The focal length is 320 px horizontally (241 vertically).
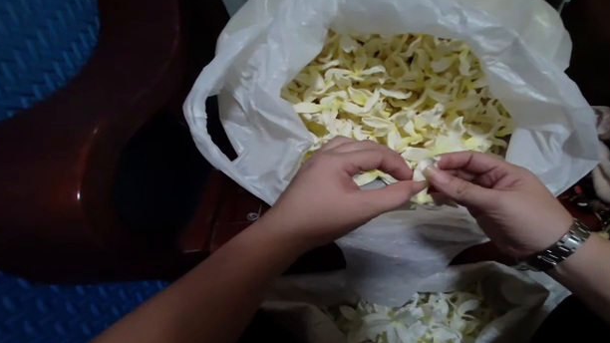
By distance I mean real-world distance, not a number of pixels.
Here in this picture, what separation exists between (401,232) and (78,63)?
52.3cm

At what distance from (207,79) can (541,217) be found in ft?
1.248

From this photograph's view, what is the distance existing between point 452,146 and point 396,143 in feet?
0.282

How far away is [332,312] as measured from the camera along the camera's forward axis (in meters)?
0.519

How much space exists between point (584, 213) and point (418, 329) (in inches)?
12.94

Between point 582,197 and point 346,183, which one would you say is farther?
point 582,197

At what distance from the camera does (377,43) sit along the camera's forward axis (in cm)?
53.3

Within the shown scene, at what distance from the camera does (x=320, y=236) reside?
217mm

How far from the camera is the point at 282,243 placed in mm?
216

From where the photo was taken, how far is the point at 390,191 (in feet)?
0.721

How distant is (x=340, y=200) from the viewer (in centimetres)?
21.0

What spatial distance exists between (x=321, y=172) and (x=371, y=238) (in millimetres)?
230

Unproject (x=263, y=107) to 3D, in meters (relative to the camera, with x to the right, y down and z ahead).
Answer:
(-0.044, -0.093, 0.388)

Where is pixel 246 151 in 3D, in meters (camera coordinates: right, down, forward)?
(-0.081, -0.035, 0.483)

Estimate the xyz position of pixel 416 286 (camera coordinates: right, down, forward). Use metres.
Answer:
(0.156, 0.218, 0.408)

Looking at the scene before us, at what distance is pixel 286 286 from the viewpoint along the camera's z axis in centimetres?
50.1

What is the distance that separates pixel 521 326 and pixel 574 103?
0.391 meters

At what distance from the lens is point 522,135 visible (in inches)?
15.24

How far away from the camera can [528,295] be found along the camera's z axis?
375 millimetres
